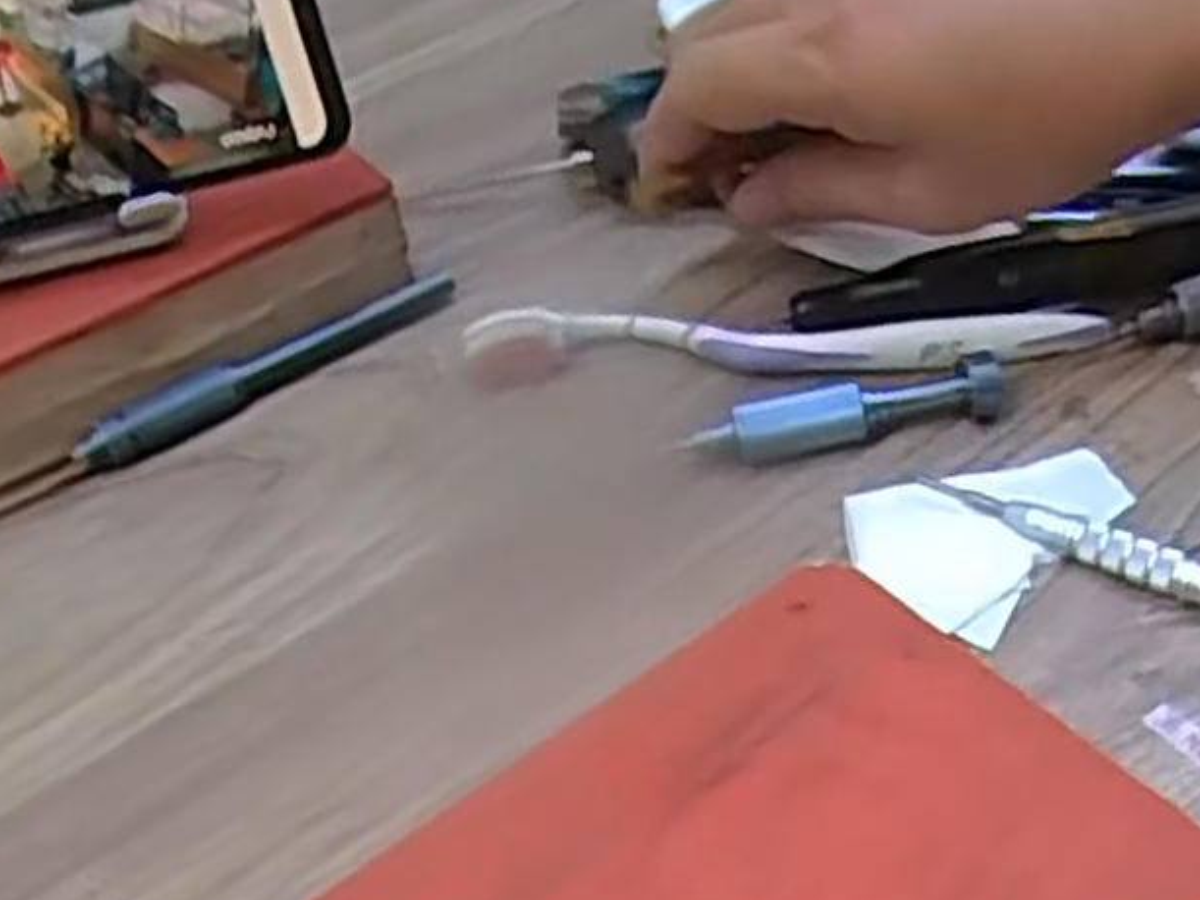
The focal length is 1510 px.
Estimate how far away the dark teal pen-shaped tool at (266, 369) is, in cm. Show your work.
Opposite edges: (76, 463), (452, 276)
Actual size across the view ~ 12.3 cm
Size in the image = sqrt((452 - 76)**2 + (463 - 276)**2) = 420 px
Distance = focal length * actual size / size in the image = 1510 * 12.3 / 420 = 44.2 cm
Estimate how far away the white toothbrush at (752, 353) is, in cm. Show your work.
Opposite edges: (463, 341), (1115, 341)
Actual size across the view ~ 18.6 cm
Size in the image = 1115 - 463 = 652 px
Distance = focal length * actual size / size in the image = 1510 * 18.6 / 652 = 43.1 cm
